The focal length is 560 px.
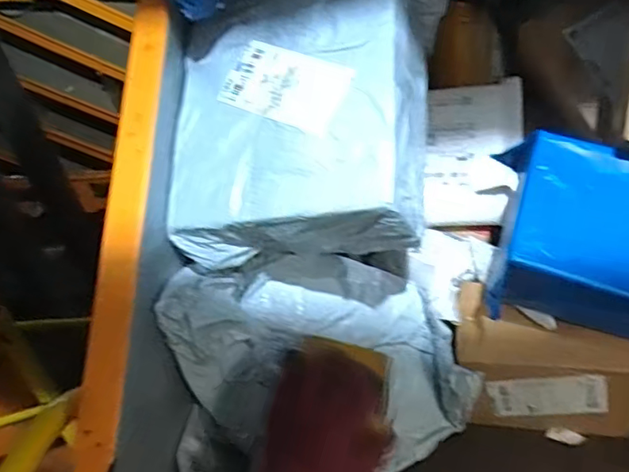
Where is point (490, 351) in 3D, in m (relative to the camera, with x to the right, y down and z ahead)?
(0.197, 0.128, 0.614)

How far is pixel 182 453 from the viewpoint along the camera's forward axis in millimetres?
555

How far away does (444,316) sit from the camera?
64.4 cm

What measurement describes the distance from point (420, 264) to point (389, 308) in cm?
7.3

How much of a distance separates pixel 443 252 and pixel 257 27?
342mm

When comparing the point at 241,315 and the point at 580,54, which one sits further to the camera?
the point at 580,54

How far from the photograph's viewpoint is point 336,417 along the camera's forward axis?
17.25 inches

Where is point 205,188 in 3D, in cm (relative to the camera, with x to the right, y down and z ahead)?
(-10.1, -4.5, 53.8)

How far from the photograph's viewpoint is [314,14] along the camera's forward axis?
55.8 centimetres

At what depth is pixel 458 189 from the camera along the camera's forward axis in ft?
2.367

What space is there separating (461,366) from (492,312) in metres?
0.082

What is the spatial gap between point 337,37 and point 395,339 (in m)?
0.342

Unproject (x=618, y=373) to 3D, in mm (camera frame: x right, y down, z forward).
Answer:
(322, 145, 573)

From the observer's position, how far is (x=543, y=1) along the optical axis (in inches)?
26.83

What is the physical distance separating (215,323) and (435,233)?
1.039 feet

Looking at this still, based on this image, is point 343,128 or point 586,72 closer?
point 343,128

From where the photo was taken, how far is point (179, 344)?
543 mm

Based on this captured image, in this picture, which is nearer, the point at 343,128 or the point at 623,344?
the point at 343,128

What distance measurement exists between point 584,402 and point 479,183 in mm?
291

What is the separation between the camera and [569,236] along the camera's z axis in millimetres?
533

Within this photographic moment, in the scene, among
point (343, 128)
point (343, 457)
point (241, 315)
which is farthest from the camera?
point (241, 315)

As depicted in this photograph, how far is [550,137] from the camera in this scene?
1.921 feet

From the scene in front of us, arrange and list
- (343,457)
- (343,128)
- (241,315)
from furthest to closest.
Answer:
1. (241,315)
2. (343,128)
3. (343,457)
